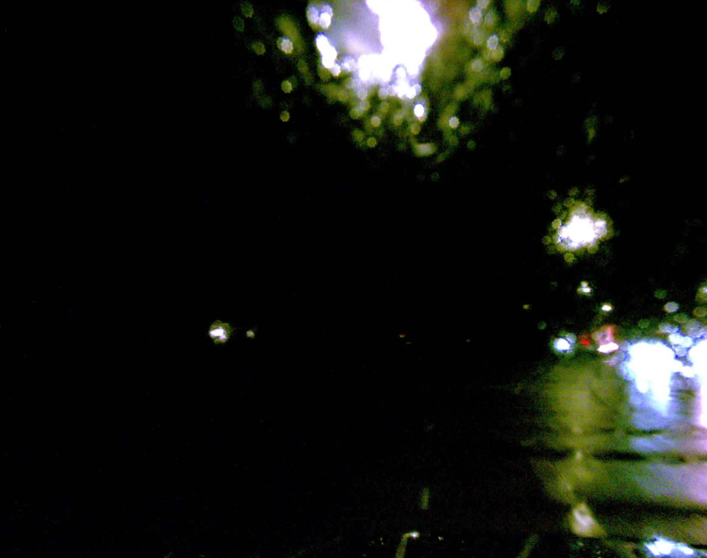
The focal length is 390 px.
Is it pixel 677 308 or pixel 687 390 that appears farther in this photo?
pixel 677 308

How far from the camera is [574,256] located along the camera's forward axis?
31.7m

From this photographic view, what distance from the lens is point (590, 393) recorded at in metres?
9.59

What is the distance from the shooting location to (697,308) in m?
56.0

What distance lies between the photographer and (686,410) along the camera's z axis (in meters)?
6.67

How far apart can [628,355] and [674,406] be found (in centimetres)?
3521

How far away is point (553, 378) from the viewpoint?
44.4 ft

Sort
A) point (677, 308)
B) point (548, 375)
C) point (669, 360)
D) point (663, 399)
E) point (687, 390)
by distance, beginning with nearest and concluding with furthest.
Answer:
point (663, 399) → point (687, 390) → point (548, 375) → point (669, 360) → point (677, 308)

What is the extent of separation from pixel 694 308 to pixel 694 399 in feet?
245

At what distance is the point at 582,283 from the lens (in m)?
31.2

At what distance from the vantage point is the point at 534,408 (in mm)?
7781

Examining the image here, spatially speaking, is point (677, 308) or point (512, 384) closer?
point (512, 384)

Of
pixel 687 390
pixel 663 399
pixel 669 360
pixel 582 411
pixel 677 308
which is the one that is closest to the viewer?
pixel 582 411

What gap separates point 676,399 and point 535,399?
141 inches

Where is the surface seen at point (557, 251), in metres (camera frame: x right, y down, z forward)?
(21.59, -2.85, 32.76)

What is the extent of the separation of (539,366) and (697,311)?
6581 centimetres

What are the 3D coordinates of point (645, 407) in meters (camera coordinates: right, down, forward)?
(7.38, 2.84, 7.21)

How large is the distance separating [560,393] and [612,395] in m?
1.37

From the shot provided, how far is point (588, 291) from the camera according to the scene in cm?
3230

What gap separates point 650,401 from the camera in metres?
7.89

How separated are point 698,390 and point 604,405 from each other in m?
4.78

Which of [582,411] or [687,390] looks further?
[687,390]

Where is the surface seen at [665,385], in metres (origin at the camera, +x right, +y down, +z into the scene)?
(11.29, 3.36, 10.33)
